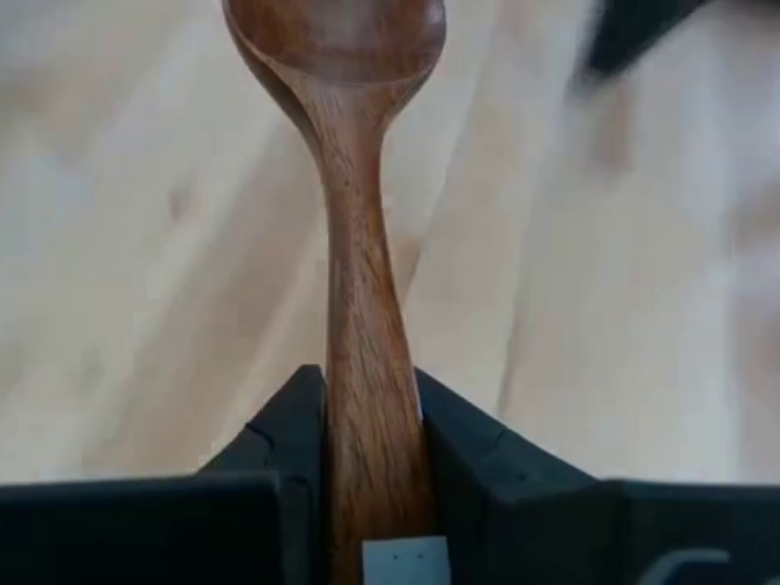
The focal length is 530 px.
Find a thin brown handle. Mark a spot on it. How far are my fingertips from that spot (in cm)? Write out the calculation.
Where the fingertips would meet: at (367, 389), depth ≈ 11.0 cm
Thin brown handle: at (382, 506), depth ≈ 7.6 cm
Forward = object depth - fingertip depth = 7.6 - 11.0 = -3.4 cm
Right of the fingertips ≈ -0.1 cm
Down from the fingertips ≈ 1.1 cm
Distance = sqrt(forward^2 + right^2 + down^2) = sqrt((-3.4)^2 + (-0.1)^2 + 1.1^2) = 3.6 cm
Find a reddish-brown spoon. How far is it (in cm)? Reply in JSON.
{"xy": [338, 54], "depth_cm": 12.2}
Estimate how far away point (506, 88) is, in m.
0.269
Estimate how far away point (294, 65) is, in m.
0.121
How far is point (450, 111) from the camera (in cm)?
25.5
